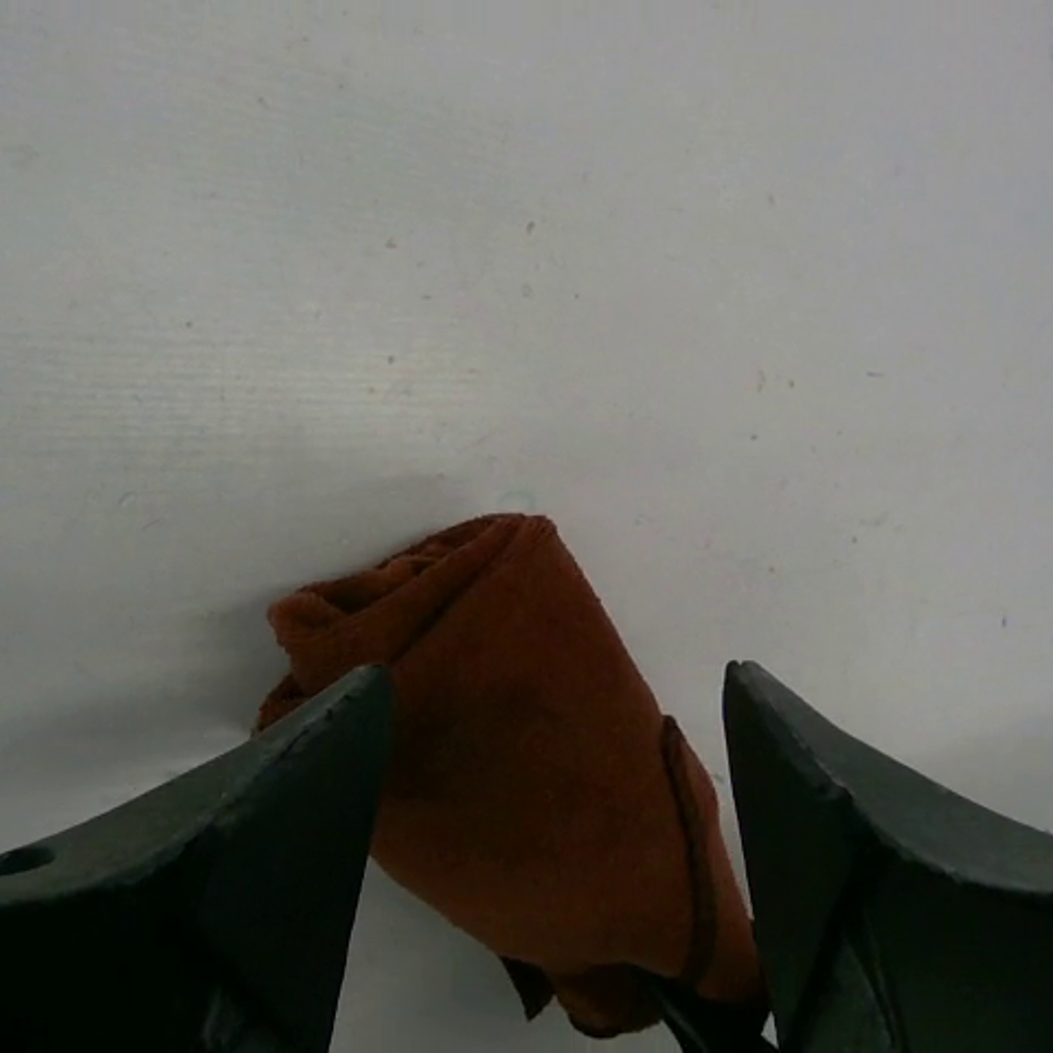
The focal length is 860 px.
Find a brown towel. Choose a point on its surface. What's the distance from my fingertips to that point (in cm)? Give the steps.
Where the fingertips would meet: at (559, 675), depth ≈ 14.8 cm
Brown towel: at (551, 810), depth ≈ 19.6 cm
Ahead = object depth - fingertip depth = 19.6 - 14.8 = 4.8 cm
Right of the fingertips ≈ -0.4 cm
Down from the fingertips ≈ 3.9 cm
Distance = √(ahead² + right² + down²) = √(4.8² + (-0.4)² + 3.9²) = 6.2 cm
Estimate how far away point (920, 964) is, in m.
0.063
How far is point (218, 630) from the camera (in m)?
0.208
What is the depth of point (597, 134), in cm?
26.3
